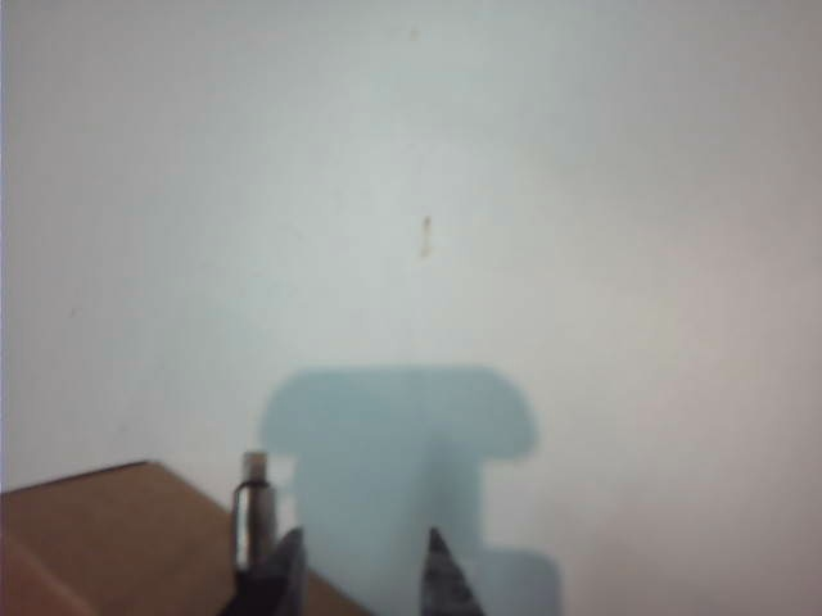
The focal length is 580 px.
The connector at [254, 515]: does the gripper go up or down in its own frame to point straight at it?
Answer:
You'd move down.
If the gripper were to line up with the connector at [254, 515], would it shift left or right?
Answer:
It's left for the connector at [254, 515].
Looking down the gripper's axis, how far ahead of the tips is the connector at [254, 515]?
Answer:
Still 0.023 metres.
